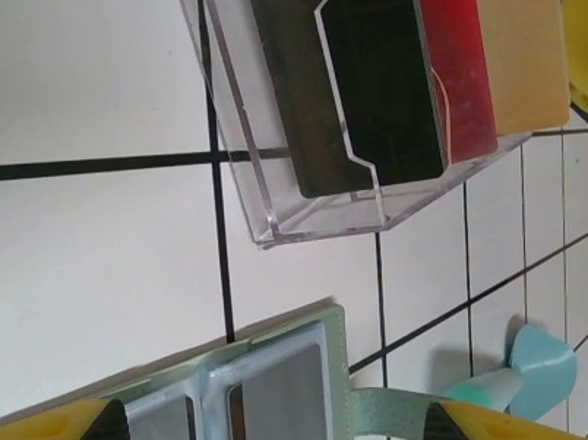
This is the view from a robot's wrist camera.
1. Is the box @ <307, 184> left of the robot's gripper in this frame?
No
2. After the gripper moves 6 centimetres in its pointing direction, are the fingertips beyond the point level with the box @ <307, 184>?
No
